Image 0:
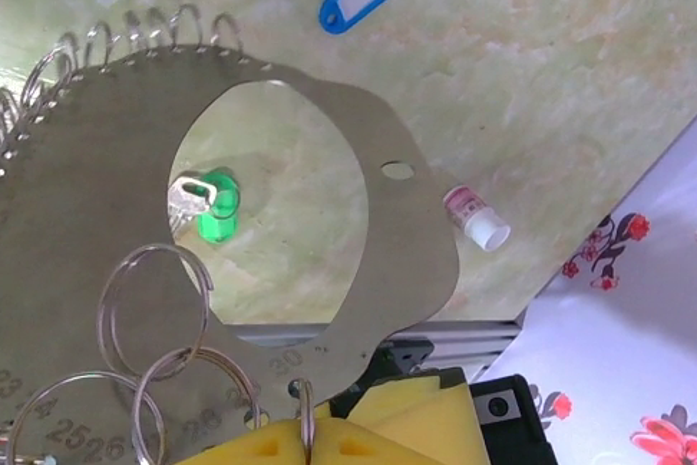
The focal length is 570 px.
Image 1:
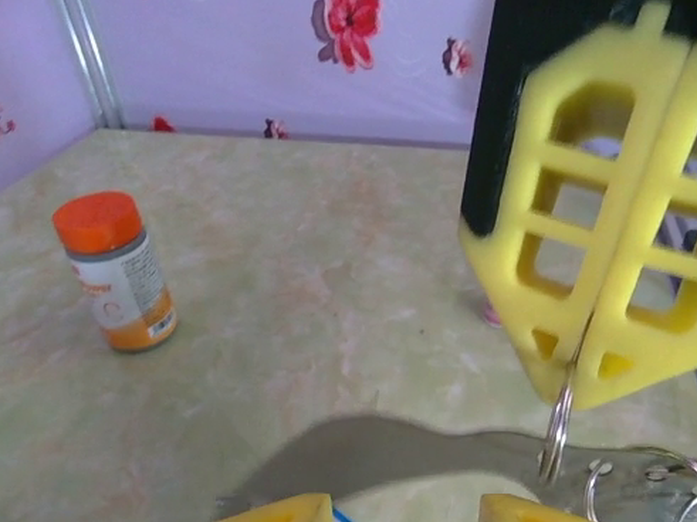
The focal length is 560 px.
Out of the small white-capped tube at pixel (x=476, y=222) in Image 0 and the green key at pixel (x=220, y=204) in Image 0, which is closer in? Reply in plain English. The green key is the nearer one.
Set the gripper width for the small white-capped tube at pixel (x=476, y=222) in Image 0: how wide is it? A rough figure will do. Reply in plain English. About 3 centimeters, judging by the image.
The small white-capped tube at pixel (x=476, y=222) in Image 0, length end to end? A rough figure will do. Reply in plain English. About 6 centimeters, I think.
